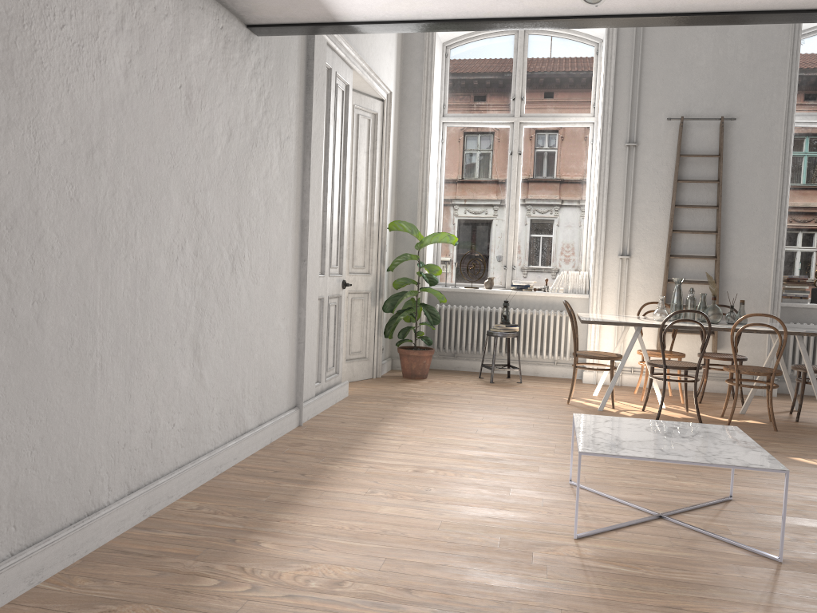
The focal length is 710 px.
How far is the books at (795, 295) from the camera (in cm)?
741.2
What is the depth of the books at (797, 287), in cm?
742.0
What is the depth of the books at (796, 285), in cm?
741.4
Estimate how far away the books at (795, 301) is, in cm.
741.7
